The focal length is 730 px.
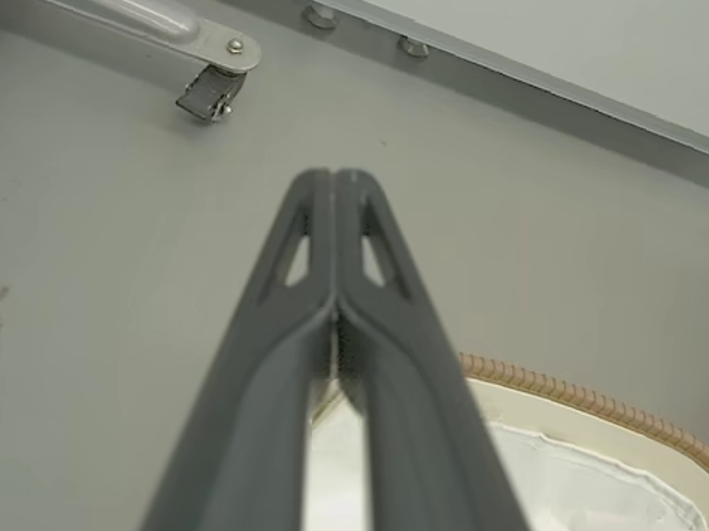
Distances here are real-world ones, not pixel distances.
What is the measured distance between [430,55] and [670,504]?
50.9 centimetres

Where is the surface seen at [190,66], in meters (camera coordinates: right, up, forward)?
(-0.153, 0.188, 0.665)

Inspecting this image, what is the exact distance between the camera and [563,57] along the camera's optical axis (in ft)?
2.32

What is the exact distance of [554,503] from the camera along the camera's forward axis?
19.65 inches

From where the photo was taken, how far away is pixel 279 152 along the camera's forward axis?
0.65 metres

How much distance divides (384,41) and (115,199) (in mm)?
366

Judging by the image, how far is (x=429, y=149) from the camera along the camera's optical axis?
0.72 metres

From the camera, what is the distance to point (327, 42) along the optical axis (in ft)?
2.46

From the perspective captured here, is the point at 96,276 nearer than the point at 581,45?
Yes

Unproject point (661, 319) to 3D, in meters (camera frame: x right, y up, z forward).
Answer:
(0.292, -0.049, 0.719)

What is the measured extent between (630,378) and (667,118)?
0.28m

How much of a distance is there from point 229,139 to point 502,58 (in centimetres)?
28.7

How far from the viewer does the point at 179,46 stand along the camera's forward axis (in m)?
0.58

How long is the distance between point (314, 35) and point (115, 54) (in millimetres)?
216

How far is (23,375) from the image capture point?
0.48 metres

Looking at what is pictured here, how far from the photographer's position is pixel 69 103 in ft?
1.95

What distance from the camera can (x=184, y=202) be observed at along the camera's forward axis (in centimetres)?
59.2

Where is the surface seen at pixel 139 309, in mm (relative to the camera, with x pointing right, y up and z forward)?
(-155, -31, 535)

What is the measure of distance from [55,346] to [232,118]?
10.28 inches
